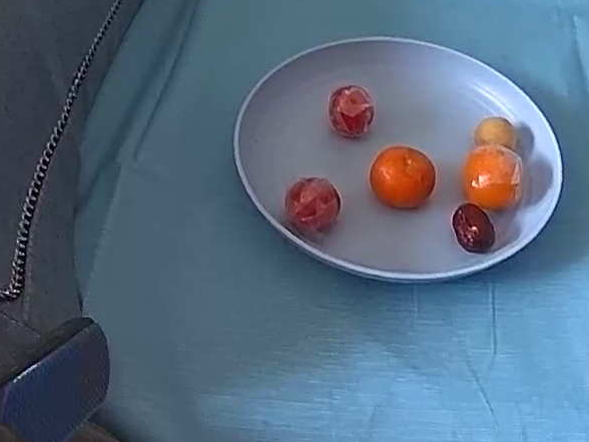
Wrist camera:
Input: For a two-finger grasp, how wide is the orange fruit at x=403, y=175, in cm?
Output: approximately 3.8 cm
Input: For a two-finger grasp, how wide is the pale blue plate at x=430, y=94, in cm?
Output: approximately 19.8 cm
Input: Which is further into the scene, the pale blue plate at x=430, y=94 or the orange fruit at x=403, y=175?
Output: the pale blue plate
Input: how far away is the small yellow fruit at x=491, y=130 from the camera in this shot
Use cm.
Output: approximately 46.8 cm
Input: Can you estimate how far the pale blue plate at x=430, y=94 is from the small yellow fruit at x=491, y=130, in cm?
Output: approximately 5.5 cm
